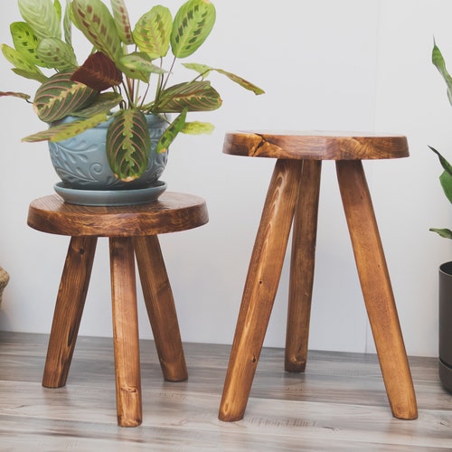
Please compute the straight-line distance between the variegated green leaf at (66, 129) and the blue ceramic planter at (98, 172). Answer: 0.4 feet
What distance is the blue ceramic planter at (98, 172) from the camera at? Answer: 5.8 feet
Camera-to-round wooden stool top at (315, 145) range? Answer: 5.6 feet
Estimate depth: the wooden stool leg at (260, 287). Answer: 5.8 feet
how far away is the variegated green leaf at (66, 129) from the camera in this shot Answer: 5.4 feet
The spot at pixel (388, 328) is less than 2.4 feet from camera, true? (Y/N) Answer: N
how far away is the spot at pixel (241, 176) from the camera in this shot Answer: 7.2 feet
